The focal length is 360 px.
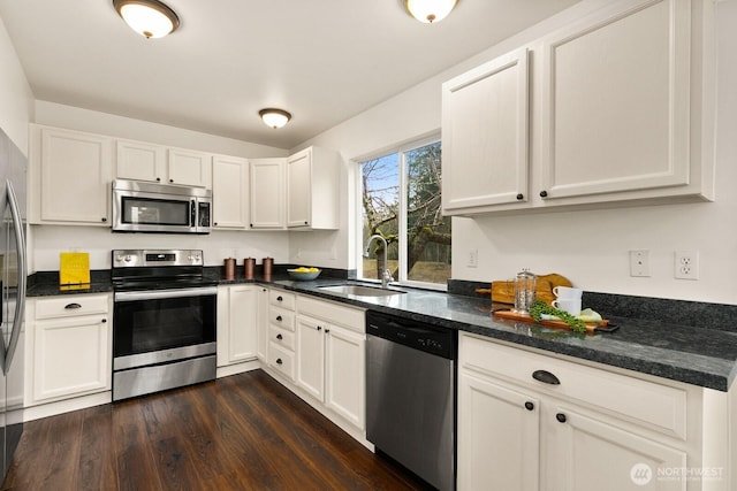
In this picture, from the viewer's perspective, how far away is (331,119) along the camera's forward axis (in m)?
3.54

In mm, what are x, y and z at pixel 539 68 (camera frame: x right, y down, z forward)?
(793, -822, 1660)

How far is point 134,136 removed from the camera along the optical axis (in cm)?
356

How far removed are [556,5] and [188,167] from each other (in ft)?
10.7

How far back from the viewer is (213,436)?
7.52 feet

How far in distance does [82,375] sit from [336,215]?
7.95 ft

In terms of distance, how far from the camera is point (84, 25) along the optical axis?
206 cm

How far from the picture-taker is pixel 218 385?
312cm

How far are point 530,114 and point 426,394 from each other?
4.70 ft

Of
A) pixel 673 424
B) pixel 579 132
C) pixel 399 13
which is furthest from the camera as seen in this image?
pixel 399 13

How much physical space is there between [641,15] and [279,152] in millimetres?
3924

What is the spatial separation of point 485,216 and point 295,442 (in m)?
1.83

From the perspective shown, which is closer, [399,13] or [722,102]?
[722,102]

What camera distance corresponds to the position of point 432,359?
66.4 inches

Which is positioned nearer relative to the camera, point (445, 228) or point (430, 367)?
point (430, 367)

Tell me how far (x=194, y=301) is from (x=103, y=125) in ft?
6.31

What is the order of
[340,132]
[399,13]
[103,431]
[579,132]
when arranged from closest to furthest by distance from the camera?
[579,132]
[399,13]
[103,431]
[340,132]

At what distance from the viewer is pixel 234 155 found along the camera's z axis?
4.21m

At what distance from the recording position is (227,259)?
400 cm

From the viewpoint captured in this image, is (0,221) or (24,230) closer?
(0,221)

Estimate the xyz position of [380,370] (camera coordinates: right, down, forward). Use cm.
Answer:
(7, 70, 199)

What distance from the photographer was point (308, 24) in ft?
6.74

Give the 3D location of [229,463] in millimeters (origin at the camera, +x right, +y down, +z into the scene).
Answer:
(-778, 1227, 2008)
